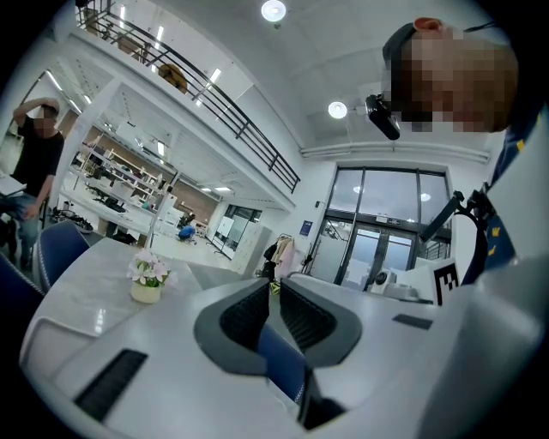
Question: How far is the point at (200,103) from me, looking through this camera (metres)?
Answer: approx. 2.025 metres

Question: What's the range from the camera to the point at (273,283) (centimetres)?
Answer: approx. 301.5 centimetres

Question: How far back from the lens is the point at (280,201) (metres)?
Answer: approx. 3.892 metres

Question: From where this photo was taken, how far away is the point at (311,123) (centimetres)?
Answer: approx. 410.3 centimetres

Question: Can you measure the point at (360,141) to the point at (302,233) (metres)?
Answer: approx. 3.517 metres

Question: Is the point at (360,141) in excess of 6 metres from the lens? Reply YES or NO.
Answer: NO

